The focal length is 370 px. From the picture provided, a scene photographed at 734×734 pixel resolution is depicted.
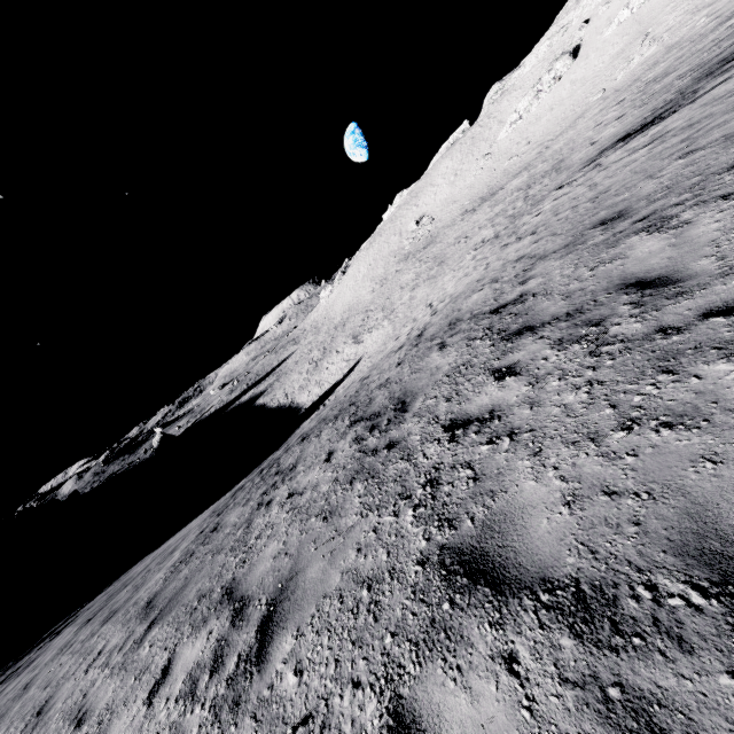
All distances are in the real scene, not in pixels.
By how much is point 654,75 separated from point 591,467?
39451 millimetres

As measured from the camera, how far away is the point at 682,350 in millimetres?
3135

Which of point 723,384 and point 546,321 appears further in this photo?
point 546,321

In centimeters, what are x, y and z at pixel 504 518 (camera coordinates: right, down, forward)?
(108, 120, 290)

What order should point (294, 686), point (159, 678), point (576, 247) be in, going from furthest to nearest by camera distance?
1. point (576, 247)
2. point (159, 678)
3. point (294, 686)

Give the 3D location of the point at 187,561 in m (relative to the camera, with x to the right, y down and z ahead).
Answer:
(-4.30, 4.66, 8.79)

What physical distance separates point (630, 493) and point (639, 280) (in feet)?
11.4

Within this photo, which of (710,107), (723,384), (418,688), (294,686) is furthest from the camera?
(710,107)

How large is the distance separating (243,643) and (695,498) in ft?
14.0

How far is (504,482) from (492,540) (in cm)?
60

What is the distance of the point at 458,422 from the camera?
482 cm

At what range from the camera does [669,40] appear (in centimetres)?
3095

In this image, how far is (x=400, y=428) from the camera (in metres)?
6.12

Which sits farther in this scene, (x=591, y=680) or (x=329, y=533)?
(x=329, y=533)

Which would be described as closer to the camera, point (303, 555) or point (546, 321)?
point (303, 555)

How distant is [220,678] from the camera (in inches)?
146

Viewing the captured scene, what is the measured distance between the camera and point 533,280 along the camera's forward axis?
25.6ft

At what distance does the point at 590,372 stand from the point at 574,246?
5384 millimetres

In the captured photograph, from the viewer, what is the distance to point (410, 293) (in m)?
39.3

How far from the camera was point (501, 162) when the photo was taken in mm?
51938

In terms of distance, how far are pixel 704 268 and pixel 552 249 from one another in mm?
5457

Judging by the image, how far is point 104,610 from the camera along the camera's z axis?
10891mm

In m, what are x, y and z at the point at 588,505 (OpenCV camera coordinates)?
(1.52, 0.94, 2.51)
